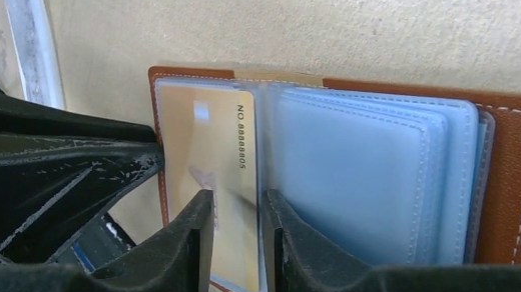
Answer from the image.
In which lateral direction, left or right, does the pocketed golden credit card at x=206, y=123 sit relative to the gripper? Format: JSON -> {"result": "left"}
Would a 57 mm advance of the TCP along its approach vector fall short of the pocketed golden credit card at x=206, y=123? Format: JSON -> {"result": false}
